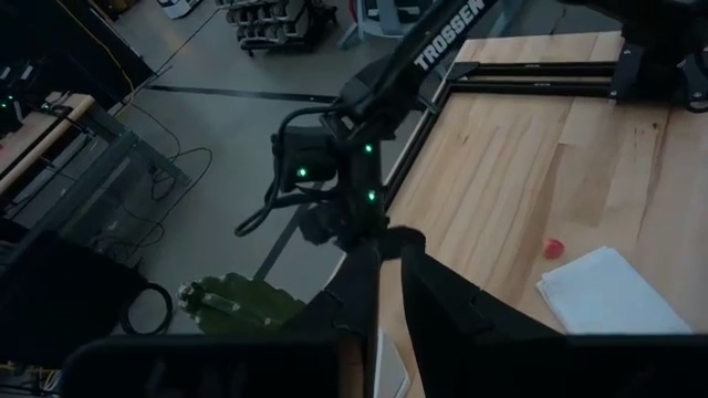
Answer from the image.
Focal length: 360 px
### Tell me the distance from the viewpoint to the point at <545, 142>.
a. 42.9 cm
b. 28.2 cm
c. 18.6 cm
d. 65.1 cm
d

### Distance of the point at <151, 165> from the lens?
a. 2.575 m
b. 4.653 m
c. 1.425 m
a

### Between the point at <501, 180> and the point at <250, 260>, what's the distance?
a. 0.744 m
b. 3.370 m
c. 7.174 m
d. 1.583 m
d

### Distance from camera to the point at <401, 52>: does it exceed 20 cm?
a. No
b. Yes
b

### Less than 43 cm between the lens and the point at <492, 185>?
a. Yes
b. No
b

